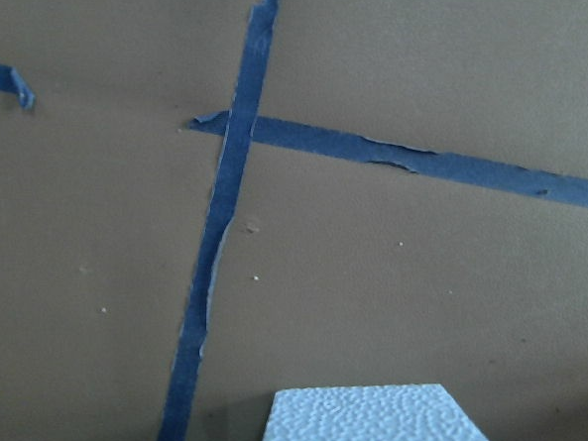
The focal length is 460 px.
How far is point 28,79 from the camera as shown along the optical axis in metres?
0.175

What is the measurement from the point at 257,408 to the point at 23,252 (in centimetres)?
10.5

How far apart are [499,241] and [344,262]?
2.22 inches

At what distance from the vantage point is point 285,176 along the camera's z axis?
16.9 centimetres

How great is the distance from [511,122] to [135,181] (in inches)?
5.51

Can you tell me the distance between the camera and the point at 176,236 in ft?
0.559

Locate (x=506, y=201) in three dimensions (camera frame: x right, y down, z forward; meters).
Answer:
(0.077, -0.007, 0.165)

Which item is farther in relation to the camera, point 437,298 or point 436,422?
point 437,298

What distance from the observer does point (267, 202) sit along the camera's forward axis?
0.169 m

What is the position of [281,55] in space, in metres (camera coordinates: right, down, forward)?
(-0.005, -0.062, 0.170)

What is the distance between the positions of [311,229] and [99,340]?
88 mm

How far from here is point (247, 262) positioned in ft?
0.554

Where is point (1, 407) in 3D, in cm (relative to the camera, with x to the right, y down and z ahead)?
(-10.8, 7.0, 17.2)

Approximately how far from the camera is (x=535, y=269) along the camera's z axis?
0.164 m

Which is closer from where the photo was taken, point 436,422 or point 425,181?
point 436,422

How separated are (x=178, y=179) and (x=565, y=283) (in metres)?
0.145

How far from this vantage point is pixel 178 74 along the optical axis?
0.172 m

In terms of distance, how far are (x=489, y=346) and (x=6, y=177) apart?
18.9 centimetres

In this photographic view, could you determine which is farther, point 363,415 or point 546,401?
point 546,401

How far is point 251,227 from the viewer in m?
0.169

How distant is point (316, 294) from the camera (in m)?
0.167
